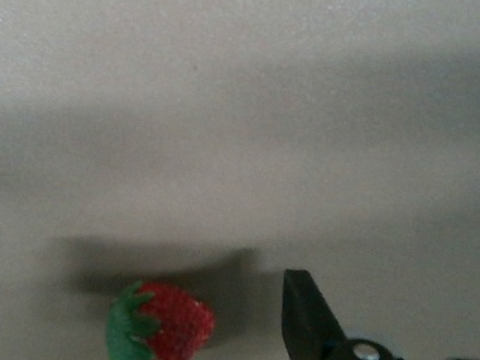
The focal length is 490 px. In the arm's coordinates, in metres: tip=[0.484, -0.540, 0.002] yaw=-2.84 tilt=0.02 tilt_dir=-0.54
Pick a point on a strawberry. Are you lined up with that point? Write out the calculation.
Strawberry: at (159, 326)
Spot straight below the gripper: (140, 296)
Offset right in the picture ≈ 0.007 m
Offset up in the picture ≈ -0.005 m
Picture right, in the arm's axes = (cos(yaw), sin(yaw)) = (cos(-2.84), sin(-2.84)) = (-0.955, -0.297)
Picture up, in the arm's axes = (-sin(yaw), cos(yaw)) = (0.297, -0.955)
Move = offset right · picture right + offset up · picture up = 0.007 · (-0.955, -0.297) + (-0.005) · (0.297, -0.955) = (-0.008, 0.003) m
Target = tip + move = (0.484, -0.540) + (-0.008, 0.003) = (0.476, -0.537) m
Length of the move = √((-0.008)² + 0.003²) = 0.009 m
Lined up (within 0.02 m)? 0.009 < 0.02, so yes
